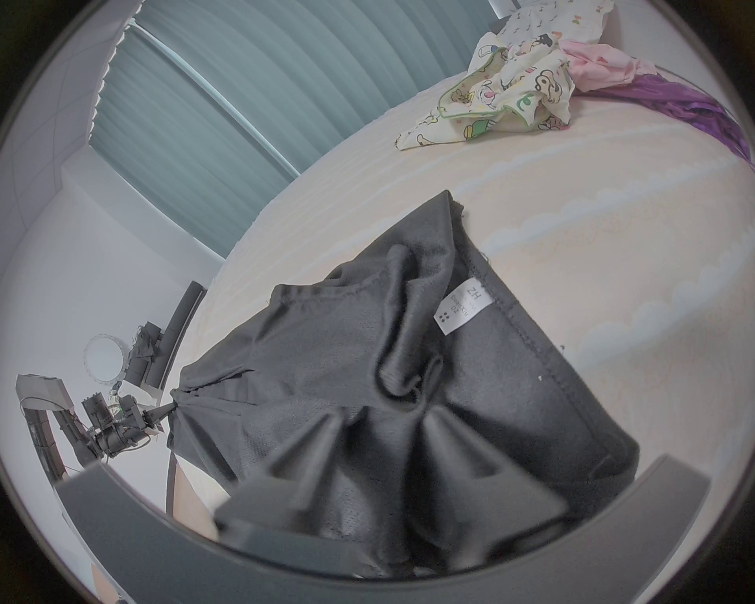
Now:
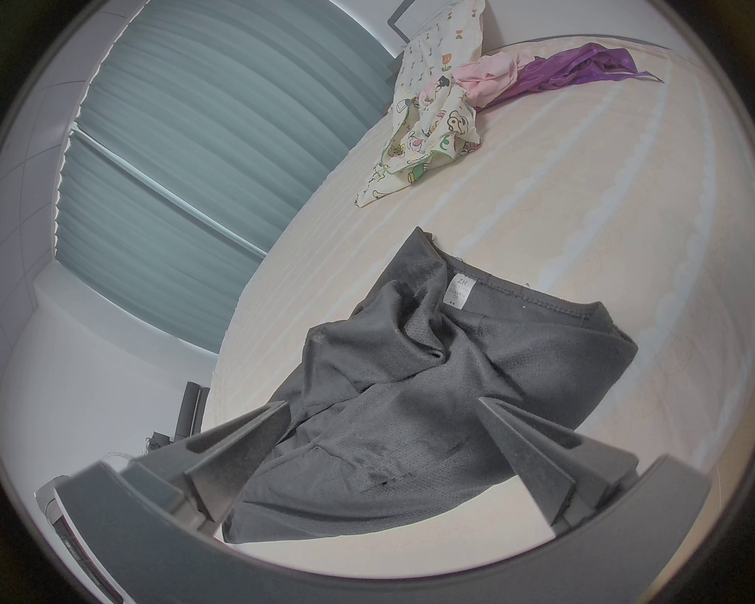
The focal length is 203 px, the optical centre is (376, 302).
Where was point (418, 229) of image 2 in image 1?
[446, 193]
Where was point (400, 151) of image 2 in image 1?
[467, 99]
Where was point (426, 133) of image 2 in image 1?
[504, 86]
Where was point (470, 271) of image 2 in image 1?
[492, 282]
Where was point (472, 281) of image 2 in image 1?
[488, 298]
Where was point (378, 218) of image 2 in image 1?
[411, 167]
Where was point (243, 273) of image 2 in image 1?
[272, 189]
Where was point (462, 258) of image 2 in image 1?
[489, 259]
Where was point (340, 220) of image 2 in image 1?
[374, 158]
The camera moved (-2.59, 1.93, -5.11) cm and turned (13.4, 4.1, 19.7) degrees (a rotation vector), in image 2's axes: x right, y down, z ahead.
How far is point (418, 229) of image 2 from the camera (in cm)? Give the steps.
In image 1: (446, 193)
Lens distortion: too large to triangulate
Depth by eye ≈ 19.1 cm
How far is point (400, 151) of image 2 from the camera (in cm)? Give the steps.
In image 1: (467, 99)
Lens distortion: too large to triangulate
Depth by eye ≈ 30.7 cm
